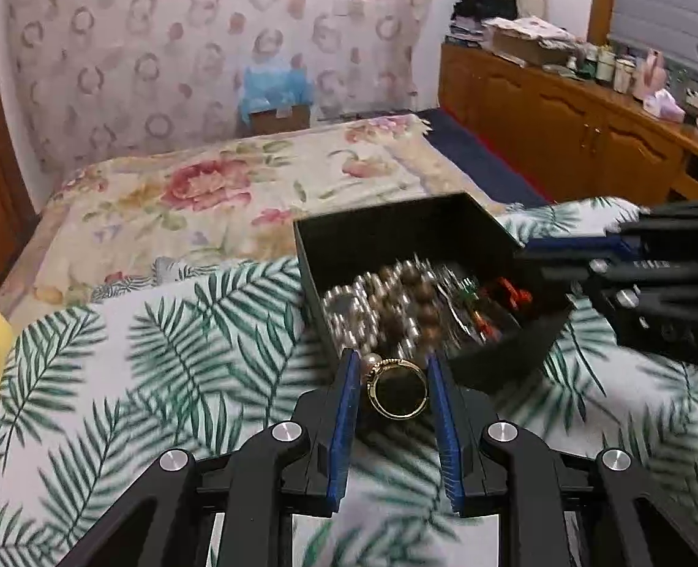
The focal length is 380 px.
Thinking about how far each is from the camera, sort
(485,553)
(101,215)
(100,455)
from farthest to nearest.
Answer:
(101,215)
(100,455)
(485,553)

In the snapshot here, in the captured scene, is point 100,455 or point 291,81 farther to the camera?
point 291,81

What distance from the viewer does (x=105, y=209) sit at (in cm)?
89.0

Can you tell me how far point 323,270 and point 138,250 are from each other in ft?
2.307

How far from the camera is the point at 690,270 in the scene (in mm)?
94

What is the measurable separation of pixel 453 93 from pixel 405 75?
0.979ft

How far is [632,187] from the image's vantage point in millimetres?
1037

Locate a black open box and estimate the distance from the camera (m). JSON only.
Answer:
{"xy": [384, 224], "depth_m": 0.258}

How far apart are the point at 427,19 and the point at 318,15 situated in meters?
0.640

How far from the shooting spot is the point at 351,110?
1.945m

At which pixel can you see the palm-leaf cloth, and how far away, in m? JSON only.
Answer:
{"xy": [151, 371], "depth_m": 0.222}

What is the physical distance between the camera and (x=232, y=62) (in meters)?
1.602

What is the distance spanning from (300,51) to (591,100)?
141.3 centimetres

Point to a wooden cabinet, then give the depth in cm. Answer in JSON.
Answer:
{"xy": [567, 126], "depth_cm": 124.6}

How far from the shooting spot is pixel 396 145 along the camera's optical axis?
1.160m

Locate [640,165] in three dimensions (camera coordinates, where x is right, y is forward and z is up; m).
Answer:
(1.008, 0.976, 0.411)

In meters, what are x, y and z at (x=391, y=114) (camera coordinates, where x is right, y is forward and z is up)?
(0.224, 1.975, 0.958)

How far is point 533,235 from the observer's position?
31.3cm

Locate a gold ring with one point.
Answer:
[397,392]

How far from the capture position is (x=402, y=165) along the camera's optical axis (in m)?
1.050

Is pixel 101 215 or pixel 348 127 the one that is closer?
pixel 101 215
